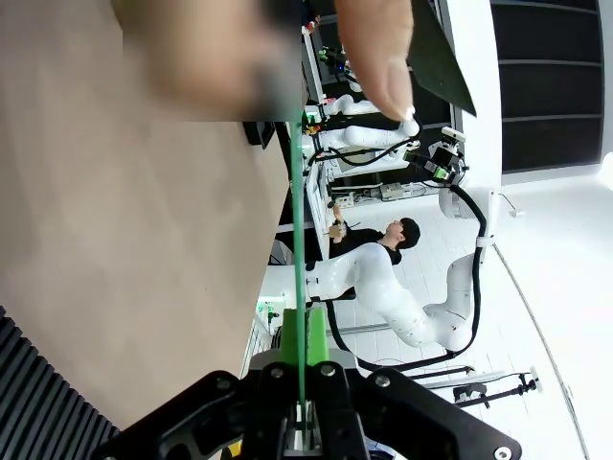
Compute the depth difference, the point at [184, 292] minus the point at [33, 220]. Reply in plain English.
Depth-wise, the point at [184, 292] exceeds the point at [33, 220] by 19 cm.
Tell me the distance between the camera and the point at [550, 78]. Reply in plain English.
The distance between the camera and the point at [550, 78] comes out to 373 cm.
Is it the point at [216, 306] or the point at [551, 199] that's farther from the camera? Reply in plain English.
Of the point at [216, 306] and the point at [551, 199], the one sitting further away is the point at [551, 199].
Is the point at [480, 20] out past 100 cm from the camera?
Yes
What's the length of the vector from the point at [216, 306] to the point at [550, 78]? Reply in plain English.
In the real scene, the point at [216, 306] and the point at [550, 78] are separated by 541 cm, point to point.
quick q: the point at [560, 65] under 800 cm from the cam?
Yes
